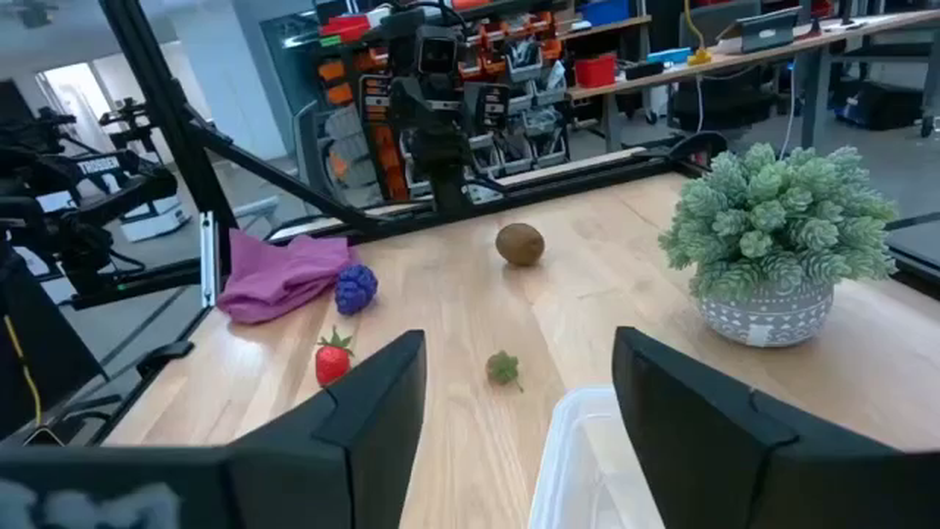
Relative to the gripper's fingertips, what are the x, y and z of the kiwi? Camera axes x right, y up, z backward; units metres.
(0.046, 0.047, -0.442)
